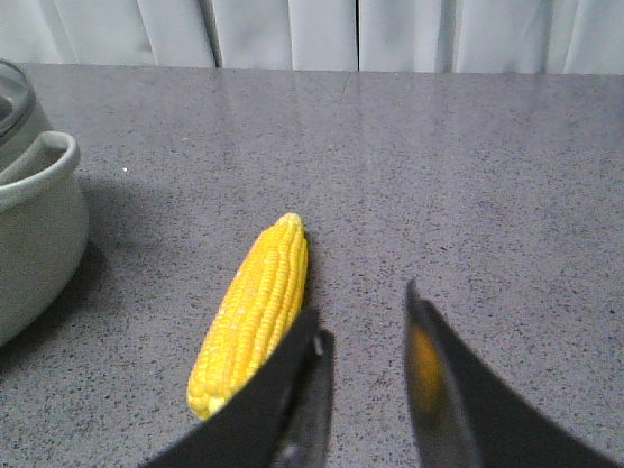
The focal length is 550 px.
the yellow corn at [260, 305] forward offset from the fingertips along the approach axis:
192 mm
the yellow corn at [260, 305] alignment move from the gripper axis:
left by 62 mm and down by 110 mm
